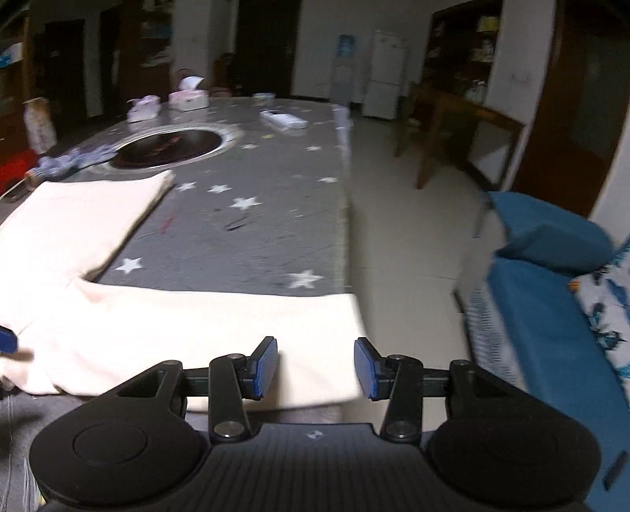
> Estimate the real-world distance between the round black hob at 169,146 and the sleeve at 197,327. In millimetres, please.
The distance separating the round black hob at 169,146 and the sleeve at 197,327 is roughly 458 millimetres.
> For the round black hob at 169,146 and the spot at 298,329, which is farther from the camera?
Of the round black hob at 169,146 and the spot at 298,329, the one sitting further away is the round black hob at 169,146.
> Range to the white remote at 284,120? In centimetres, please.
The distance between the lens and the white remote at 284,120 is 58.7 centimetres.
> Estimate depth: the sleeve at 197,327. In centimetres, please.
The sleeve at 197,327 is at a depth of 17.9 centimetres.
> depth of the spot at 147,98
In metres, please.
Measured from the camera, the spot at 147,98 is 0.642 metres away.
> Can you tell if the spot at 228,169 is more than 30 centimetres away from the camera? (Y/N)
Y
